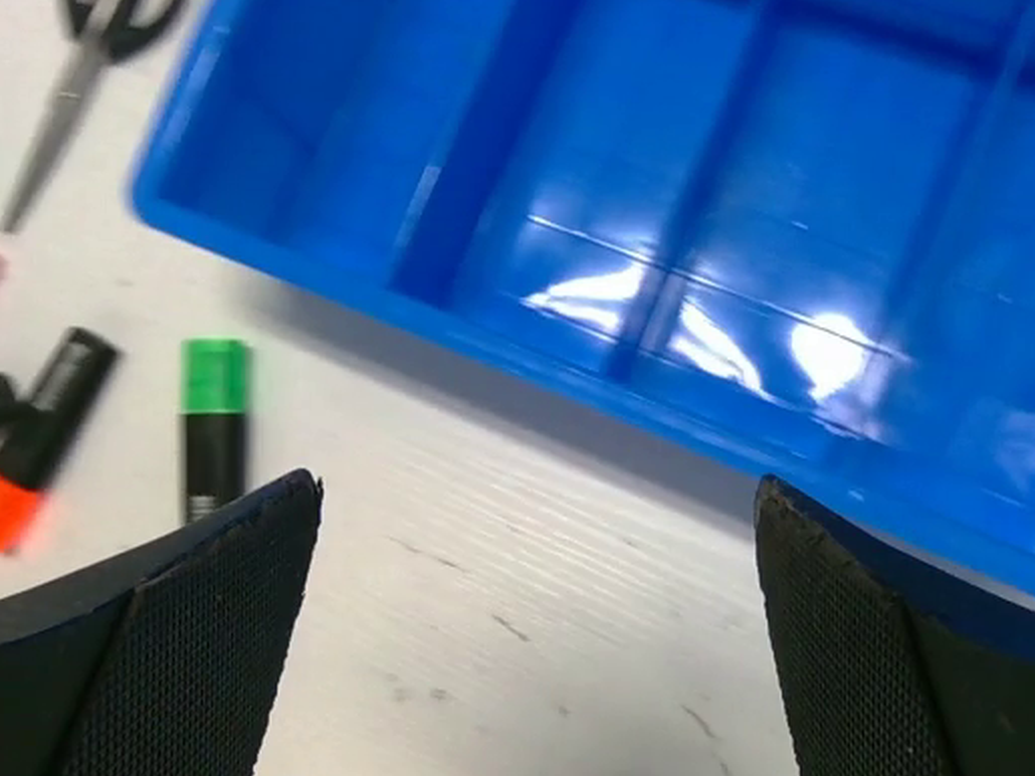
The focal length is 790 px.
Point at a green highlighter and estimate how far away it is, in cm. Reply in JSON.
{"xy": [216, 362], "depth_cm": 33.4}
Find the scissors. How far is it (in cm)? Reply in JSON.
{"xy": [109, 39], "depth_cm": 36.8}
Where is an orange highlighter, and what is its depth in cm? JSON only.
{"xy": [7, 497], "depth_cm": 34.4}
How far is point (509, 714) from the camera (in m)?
0.309
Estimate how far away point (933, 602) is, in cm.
8.8
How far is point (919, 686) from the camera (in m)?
0.081
